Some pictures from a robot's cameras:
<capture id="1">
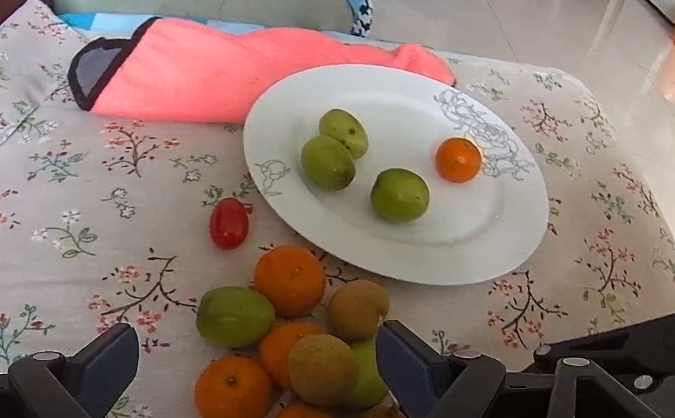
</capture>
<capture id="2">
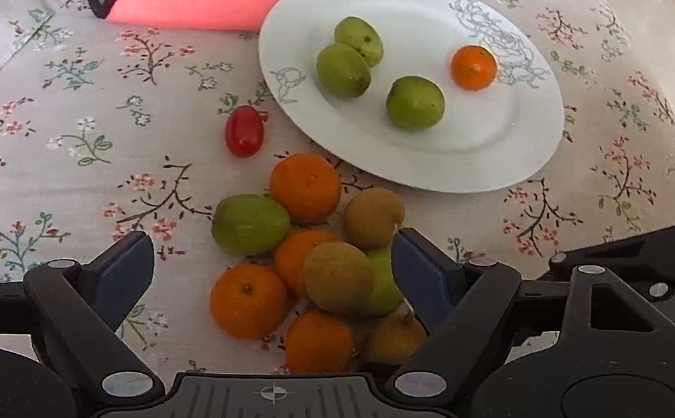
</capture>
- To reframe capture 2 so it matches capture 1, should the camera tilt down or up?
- up
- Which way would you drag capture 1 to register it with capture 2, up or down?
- up
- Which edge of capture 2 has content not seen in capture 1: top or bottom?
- bottom
